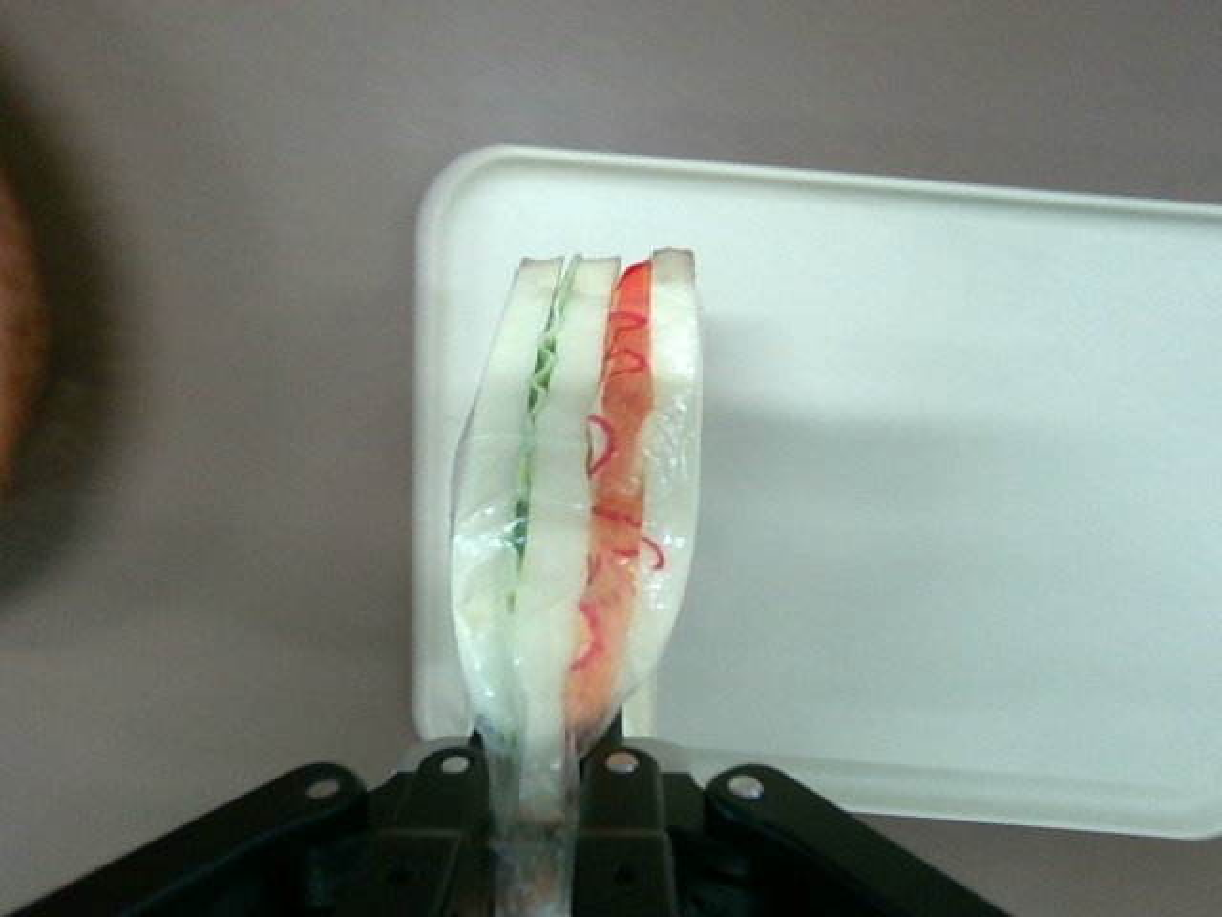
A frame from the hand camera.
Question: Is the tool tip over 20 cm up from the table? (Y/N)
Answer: N.

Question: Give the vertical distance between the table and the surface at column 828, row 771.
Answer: 0 cm.

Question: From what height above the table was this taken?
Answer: 29 cm.

